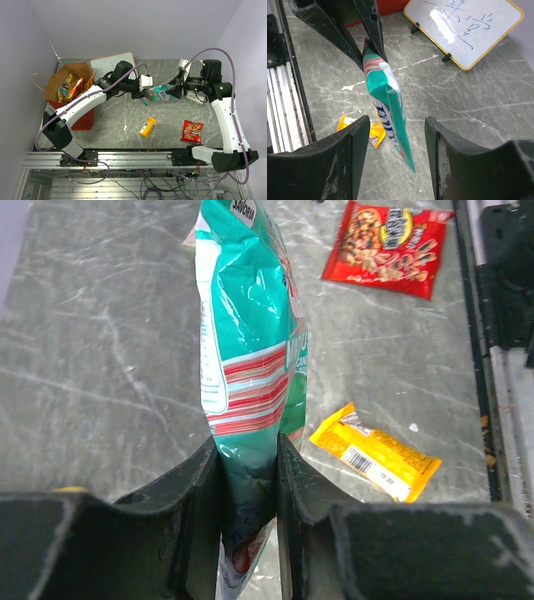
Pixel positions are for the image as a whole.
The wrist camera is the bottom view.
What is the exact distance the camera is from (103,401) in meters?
0.463

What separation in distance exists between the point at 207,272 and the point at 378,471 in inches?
12.32

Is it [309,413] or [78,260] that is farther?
[78,260]

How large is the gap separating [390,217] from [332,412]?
0.257 m

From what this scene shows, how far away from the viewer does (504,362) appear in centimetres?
37.8

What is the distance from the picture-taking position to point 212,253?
0.097 m

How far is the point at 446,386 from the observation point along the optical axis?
38.3cm

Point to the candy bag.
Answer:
[250,342]

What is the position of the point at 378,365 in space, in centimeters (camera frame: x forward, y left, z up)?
(40.4, -13.9, 4.6)

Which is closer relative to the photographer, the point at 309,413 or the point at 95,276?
the point at 309,413

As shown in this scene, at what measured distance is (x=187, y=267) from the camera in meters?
0.495

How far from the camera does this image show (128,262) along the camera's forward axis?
1.704ft

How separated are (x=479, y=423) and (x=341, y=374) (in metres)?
0.165

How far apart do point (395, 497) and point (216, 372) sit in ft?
1.026

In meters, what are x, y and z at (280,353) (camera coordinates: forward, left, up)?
(0.106, -0.005, 0.016)

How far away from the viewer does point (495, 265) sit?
0.400 metres

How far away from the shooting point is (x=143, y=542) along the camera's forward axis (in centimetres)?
5.1

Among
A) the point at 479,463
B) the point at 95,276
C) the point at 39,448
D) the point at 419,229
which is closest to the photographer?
the point at 479,463
